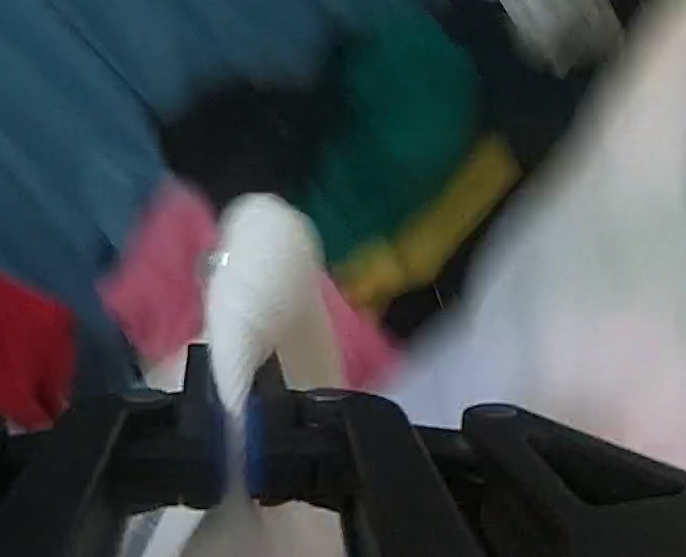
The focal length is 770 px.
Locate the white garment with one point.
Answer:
(262,280)

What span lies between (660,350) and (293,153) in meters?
0.891

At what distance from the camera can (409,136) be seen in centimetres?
97.0

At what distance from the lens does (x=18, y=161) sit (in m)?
1.405

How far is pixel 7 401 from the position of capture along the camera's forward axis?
3.989ft

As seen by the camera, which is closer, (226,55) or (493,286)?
(493,286)

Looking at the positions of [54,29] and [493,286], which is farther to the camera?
[54,29]

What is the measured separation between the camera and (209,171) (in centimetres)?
126.2

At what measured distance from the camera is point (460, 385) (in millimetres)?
377

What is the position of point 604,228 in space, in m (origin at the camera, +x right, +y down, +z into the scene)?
(0.129, -0.022, 0.368)

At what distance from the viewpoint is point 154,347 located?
1.209 meters

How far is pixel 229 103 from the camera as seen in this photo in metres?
1.241

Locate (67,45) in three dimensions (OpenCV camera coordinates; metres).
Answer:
(-0.537, -0.456, 1.405)

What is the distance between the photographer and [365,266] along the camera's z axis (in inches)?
38.37

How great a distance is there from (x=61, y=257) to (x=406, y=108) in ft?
2.695

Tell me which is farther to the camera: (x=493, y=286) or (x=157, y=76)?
(x=157, y=76)

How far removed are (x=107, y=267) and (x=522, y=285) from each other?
1091 mm

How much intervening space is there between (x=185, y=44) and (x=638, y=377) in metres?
1.359
